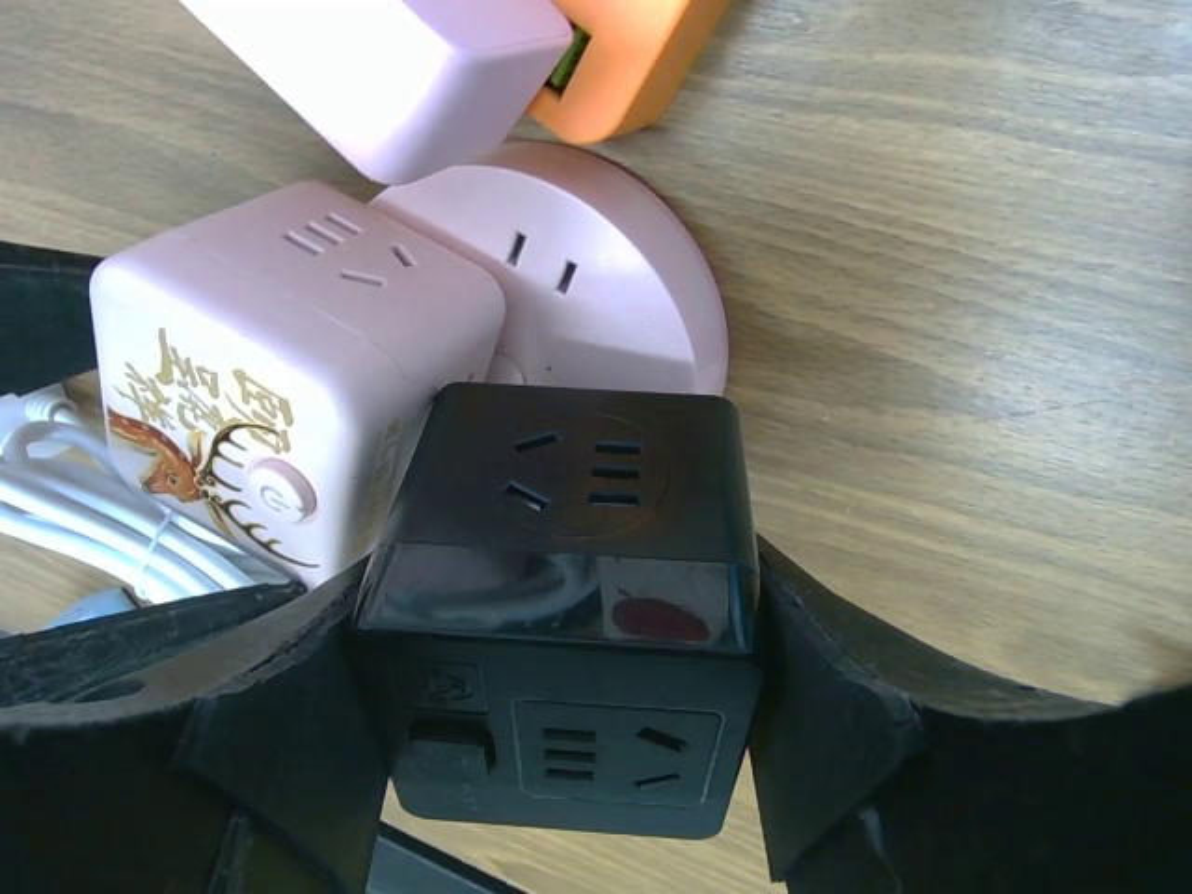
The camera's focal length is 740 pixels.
estimated width of the black cube socket	55 millimeters
longest side of the black cube socket	78 millimeters
the pink socket cube at pixel (412,84) to the black cube socket at pixel (561,591) straight line	74 millimeters
